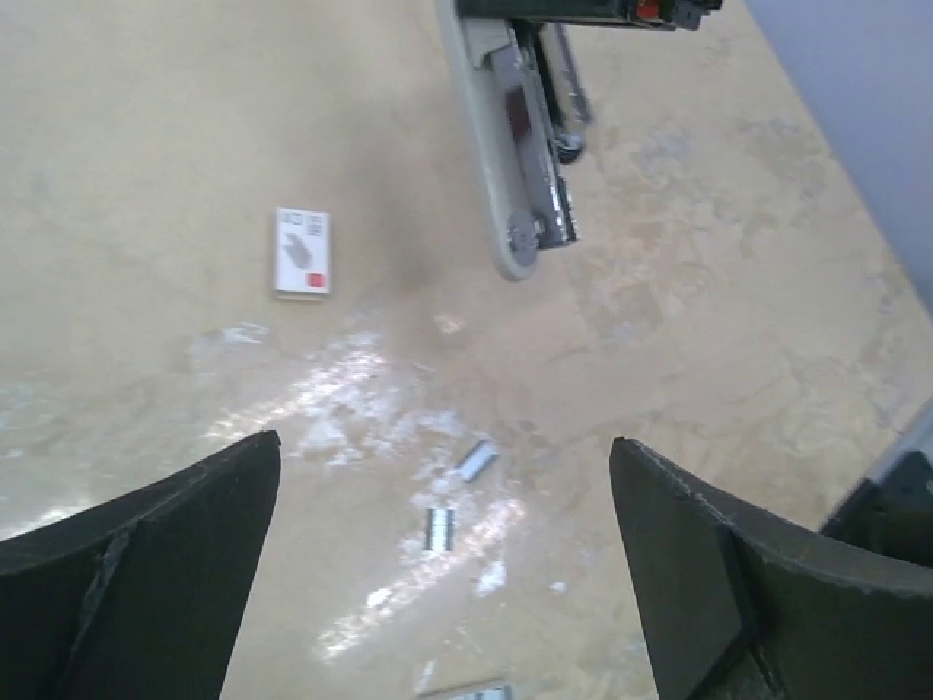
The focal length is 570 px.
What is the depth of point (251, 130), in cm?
36.2
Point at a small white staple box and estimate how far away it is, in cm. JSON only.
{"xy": [302, 232], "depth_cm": 34.3}
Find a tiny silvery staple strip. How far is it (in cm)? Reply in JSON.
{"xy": [439, 538], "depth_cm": 34.6}
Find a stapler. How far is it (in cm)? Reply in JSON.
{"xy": [510, 54], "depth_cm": 26.0}
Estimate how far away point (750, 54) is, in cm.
58.6
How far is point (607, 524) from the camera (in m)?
0.393
